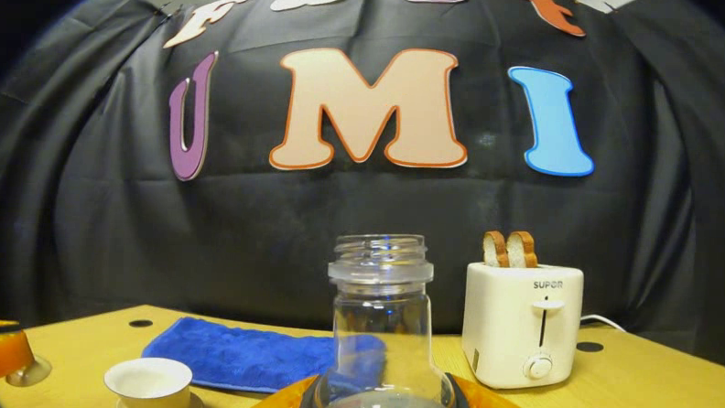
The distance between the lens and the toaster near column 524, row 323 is 27.5 cm.
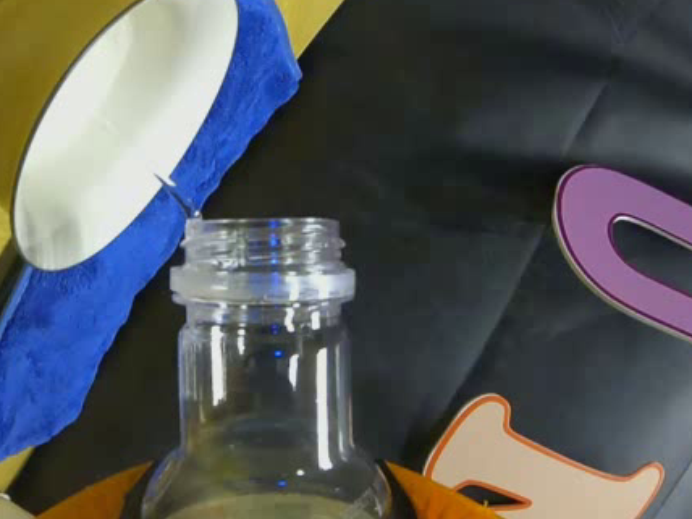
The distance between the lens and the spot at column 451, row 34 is 53.3 cm.
